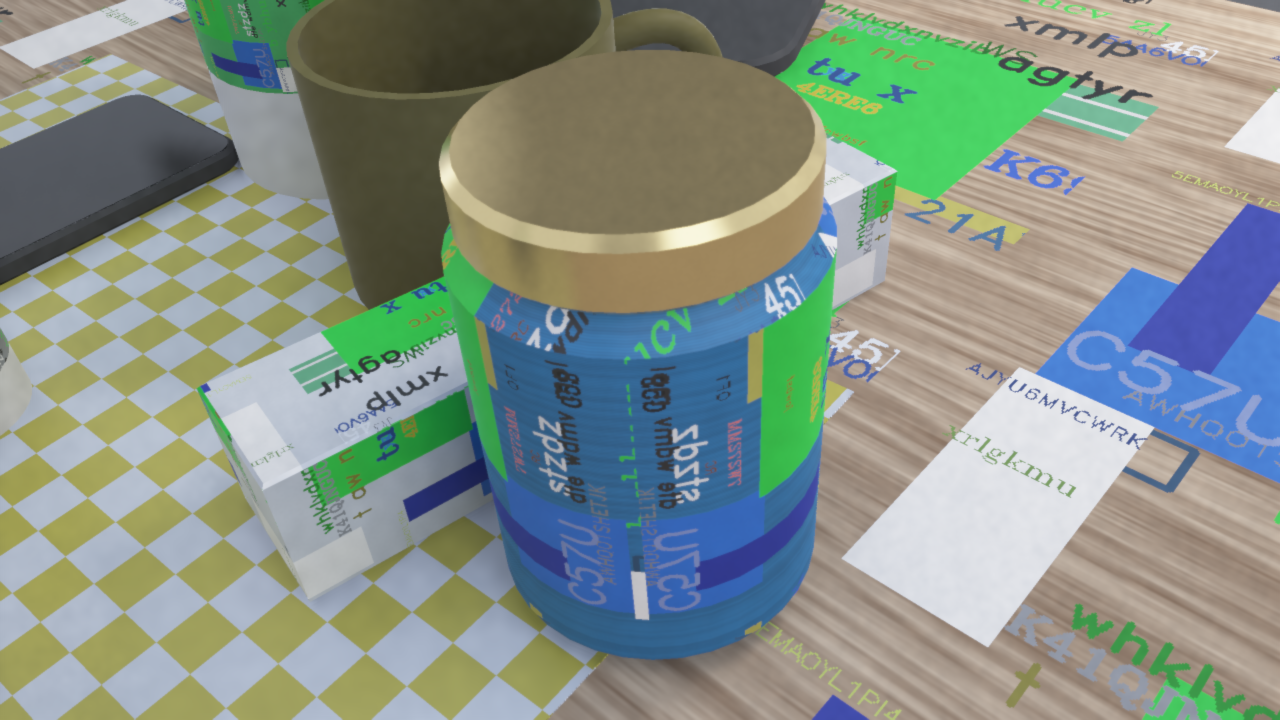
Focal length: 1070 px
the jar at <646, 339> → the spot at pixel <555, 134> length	4.0 cm
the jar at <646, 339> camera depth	16.6 cm
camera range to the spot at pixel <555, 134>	18.0 cm
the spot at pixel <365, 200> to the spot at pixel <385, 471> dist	8.6 cm
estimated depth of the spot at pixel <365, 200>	28.6 cm
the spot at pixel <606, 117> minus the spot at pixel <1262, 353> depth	-10.4 cm
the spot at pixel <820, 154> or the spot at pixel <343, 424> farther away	The spot at pixel <343, 424>
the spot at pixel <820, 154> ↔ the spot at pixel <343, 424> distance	11.8 cm
